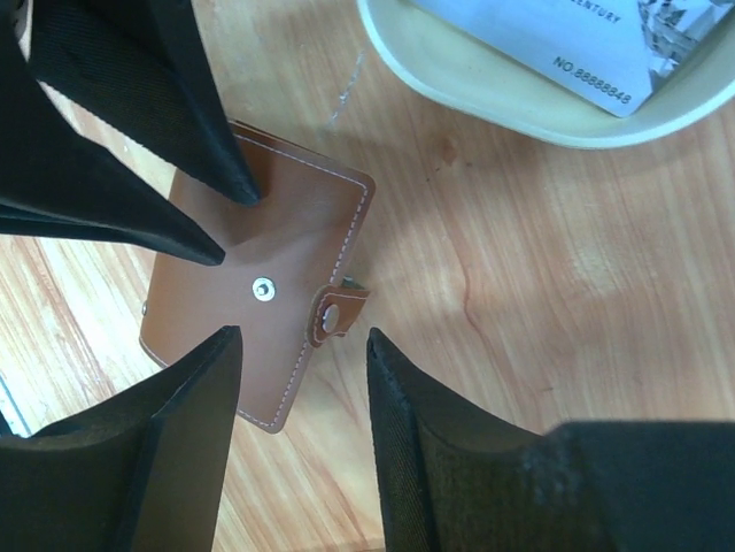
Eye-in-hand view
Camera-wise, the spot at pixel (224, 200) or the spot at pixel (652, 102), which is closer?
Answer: the spot at pixel (652, 102)
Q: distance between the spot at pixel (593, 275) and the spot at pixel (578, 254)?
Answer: 0.9 cm
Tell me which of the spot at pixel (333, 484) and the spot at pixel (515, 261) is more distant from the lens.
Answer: the spot at pixel (333, 484)
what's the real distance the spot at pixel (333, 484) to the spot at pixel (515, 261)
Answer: 13.0 cm
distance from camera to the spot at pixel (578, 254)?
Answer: 18.0 cm
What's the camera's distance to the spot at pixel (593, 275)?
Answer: 18.1 cm
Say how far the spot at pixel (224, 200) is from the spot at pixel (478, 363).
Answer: 11.6 cm
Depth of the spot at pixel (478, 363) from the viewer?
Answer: 19.8 cm
